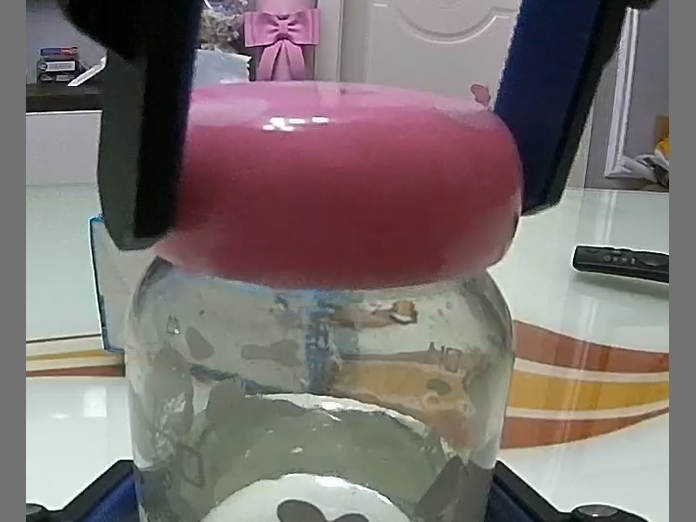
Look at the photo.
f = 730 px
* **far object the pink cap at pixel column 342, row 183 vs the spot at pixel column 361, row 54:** The spot at pixel column 361, row 54.
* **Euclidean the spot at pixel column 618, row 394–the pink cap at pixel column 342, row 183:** 22.1 centimeters.
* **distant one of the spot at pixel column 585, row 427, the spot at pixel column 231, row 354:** The spot at pixel column 585, row 427.
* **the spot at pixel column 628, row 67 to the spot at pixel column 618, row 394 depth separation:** 227.5 centimeters.
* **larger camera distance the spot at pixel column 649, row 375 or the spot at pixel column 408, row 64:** The spot at pixel column 408, row 64.
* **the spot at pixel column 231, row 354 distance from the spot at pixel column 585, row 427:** 18.0 centimeters.
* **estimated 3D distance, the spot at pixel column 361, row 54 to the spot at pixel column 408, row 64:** 17.3 centimeters.
